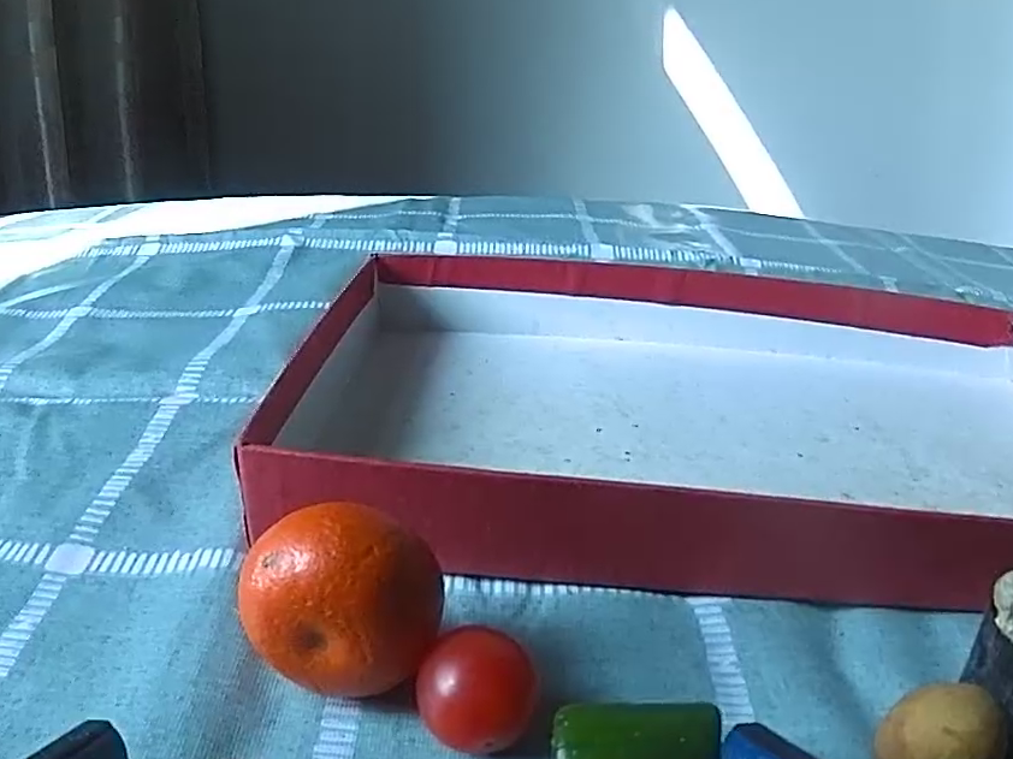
Pretend the robot grabs the orange fruit at 339,593 and brings it to the red box at 560,420. Does the gripper carry it left or right in the frame?
=> Right
Is the orange fruit at 339,593 over 60 mm across?
=> No
Which way, closer to the camera or farther from it, must the orange fruit at 339,593 be carried to arrive at the red box at 560,420?
=> Farther
